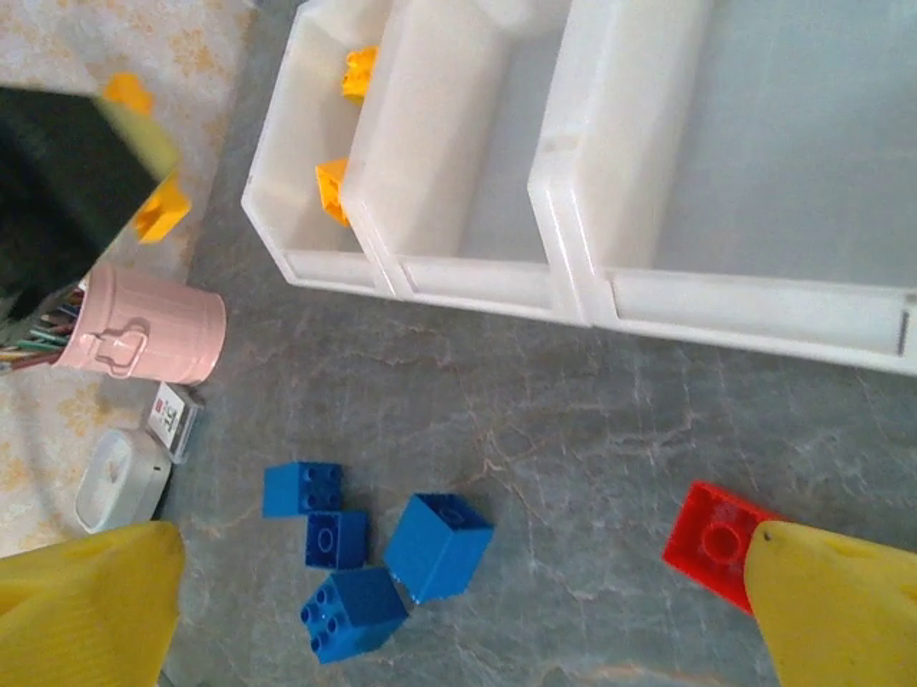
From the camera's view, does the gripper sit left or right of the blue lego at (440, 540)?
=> right
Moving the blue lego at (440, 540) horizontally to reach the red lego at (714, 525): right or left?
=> right
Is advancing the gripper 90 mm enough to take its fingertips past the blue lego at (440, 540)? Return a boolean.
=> false
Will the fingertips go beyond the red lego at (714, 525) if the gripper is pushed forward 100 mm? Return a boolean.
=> true
